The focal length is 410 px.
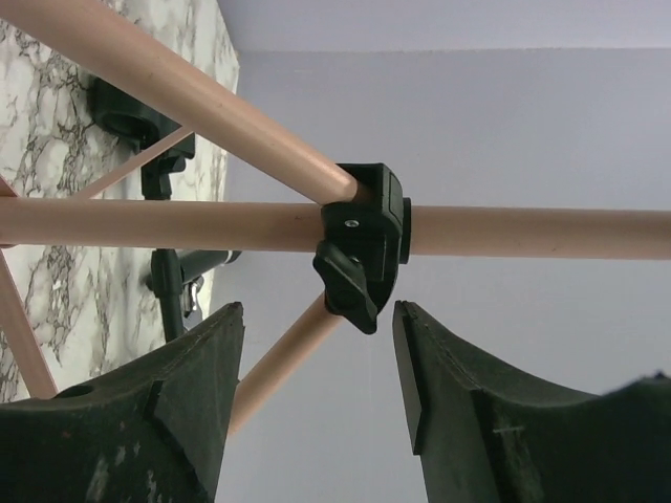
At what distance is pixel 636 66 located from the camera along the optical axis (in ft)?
2.375

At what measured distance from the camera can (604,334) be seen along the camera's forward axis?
0.586 meters

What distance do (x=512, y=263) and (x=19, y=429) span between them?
2.120 feet

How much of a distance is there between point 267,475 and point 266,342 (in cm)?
17.4

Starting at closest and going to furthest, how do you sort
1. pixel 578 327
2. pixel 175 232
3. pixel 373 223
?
pixel 373 223 → pixel 175 232 → pixel 578 327

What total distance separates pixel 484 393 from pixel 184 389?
0.059 meters

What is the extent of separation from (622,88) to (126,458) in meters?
0.897

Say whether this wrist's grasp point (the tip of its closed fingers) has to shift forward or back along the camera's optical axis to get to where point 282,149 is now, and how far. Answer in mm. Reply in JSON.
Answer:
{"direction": "back", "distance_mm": 36}

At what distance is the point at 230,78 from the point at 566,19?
22.21 inches

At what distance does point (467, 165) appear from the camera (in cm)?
67.1

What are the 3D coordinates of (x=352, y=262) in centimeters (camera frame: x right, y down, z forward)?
(0.5, 0.3, 13.8)

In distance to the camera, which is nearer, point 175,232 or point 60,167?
point 175,232

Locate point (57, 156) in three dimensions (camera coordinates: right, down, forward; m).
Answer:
(-0.194, -0.068, 0.280)

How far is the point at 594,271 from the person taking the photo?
61.3cm

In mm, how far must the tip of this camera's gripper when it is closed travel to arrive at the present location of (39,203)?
120

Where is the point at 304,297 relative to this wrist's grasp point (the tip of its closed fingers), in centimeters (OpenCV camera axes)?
(-4.5, 4.4, 46.2)

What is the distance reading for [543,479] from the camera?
4.7 cm

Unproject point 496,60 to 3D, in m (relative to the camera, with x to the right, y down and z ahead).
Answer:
(0.284, -0.350, 0.734)

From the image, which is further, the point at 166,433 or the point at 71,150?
the point at 71,150

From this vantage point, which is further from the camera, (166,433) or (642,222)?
(642,222)

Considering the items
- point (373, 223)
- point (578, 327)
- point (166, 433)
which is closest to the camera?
point (166, 433)

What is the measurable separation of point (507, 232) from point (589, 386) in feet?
1.790

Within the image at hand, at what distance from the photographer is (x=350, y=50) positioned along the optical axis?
74.2 centimetres

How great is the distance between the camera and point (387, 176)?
0.134 m

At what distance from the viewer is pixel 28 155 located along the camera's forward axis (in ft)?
0.838

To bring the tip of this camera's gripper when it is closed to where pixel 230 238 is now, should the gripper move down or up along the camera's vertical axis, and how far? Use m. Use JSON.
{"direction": "up", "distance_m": 0.026}

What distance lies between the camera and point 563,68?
2.378 ft
